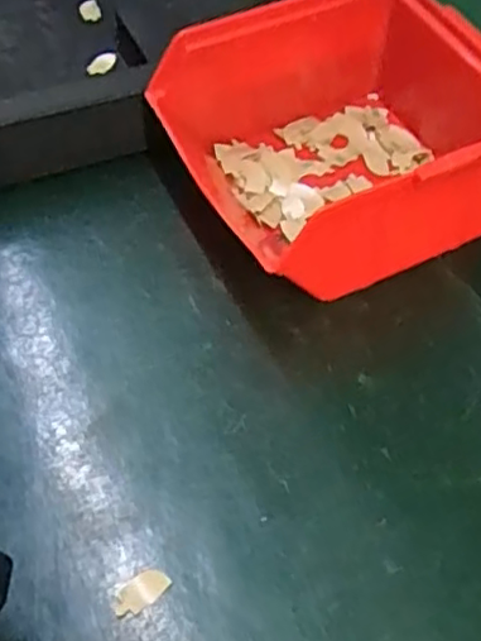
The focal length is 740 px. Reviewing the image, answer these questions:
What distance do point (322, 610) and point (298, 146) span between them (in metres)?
0.218

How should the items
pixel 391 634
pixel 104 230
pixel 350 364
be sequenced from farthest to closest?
pixel 104 230 > pixel 350 364 > pixel 391 634

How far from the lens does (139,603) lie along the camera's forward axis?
237 mm

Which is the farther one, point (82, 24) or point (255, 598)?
point (82, 24)

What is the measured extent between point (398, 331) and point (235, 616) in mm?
134

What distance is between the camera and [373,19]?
0.344 m

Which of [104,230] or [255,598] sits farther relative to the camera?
[104,230]

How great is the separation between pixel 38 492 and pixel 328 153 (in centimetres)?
20.6

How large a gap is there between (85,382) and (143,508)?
0.058m

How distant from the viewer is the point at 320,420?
28.1cm

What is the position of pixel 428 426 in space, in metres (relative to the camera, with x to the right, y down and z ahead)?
(0.073, 0.041, 0.281)

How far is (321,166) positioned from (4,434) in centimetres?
19.0

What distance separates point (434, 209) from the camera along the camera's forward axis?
285mm

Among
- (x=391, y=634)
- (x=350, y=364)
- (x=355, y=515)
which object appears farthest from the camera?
(x=350, y=364)

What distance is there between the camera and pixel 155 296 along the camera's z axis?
1.034 ft

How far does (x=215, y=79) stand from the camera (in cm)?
33.8

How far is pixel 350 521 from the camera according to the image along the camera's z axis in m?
0.256

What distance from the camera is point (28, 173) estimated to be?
348 millimetres

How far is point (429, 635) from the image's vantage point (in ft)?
0.760

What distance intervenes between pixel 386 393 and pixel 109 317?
11.7 cm

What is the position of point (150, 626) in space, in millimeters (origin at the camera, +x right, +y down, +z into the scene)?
(-29, 98, 233)

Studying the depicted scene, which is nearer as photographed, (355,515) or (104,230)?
(355,515)

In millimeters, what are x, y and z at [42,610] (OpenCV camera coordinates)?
(-64, 93, 236)
